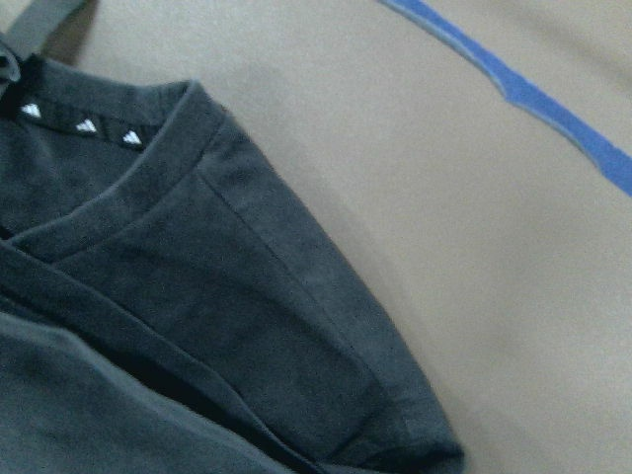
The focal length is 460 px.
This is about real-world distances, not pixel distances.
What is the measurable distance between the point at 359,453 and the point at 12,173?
0.169 m

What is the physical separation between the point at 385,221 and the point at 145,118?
0.093 m

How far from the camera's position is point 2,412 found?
16.3cm

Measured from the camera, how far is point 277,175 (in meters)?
0.163

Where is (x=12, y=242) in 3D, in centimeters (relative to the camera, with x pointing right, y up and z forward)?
(-11.4, -0.3, 17.1)

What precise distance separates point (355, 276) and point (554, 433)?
0.092 m

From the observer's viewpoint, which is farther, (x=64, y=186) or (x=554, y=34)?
(x=64, y=186)

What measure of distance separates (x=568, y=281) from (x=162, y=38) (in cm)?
16.9

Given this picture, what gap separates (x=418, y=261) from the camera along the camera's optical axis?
16.4 centimetres

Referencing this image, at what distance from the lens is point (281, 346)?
0.553ft

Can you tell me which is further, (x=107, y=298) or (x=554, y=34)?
(x=107, y=298)

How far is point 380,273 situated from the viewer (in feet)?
0.545

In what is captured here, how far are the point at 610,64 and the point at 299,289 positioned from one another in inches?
5.08

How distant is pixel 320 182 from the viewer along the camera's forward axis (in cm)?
16.5

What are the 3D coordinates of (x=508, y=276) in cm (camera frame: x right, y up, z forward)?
(6.7, -1.4, 16.1)

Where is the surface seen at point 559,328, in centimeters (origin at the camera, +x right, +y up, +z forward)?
(8.5, -3.3, 16.1)

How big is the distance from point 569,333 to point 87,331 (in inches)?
6.98

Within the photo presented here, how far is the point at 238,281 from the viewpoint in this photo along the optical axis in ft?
0.543

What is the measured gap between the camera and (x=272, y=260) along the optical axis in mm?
160

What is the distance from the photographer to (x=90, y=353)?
0.169 m
